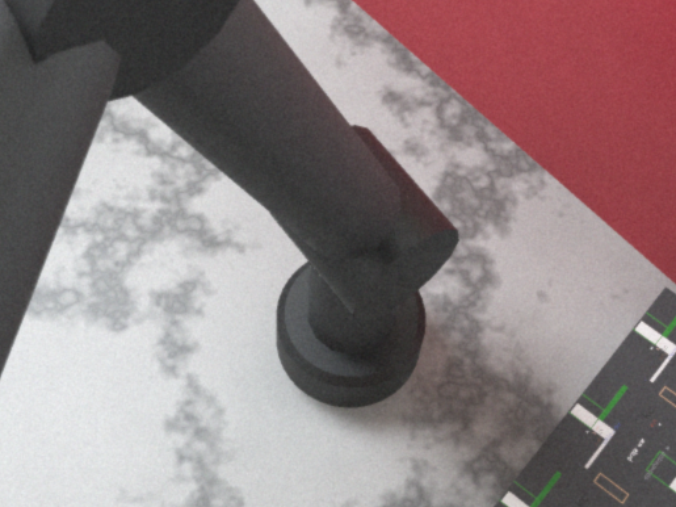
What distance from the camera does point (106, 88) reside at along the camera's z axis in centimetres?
27.3

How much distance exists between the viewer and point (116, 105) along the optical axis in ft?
2.281

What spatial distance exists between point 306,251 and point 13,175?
0.264 m

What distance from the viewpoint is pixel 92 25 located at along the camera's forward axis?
0.260m

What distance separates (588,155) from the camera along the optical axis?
2.121ft

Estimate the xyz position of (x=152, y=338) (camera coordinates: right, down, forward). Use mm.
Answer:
(-91, 41, 637)

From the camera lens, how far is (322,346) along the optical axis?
601mm

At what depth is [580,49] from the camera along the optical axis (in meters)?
0.594

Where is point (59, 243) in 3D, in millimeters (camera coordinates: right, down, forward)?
(-141, -5, 658)

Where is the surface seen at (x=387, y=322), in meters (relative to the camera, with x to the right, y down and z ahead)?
(0.022, 0.031, 0.583)

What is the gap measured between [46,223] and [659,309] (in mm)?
415

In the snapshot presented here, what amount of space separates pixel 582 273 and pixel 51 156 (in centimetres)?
43.8

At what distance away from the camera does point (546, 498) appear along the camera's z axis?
581 millimetres

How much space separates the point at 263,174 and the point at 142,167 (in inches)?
11.86

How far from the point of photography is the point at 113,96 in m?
0.284

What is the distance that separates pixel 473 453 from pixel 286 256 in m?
0.136

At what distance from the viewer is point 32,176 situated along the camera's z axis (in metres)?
0.262
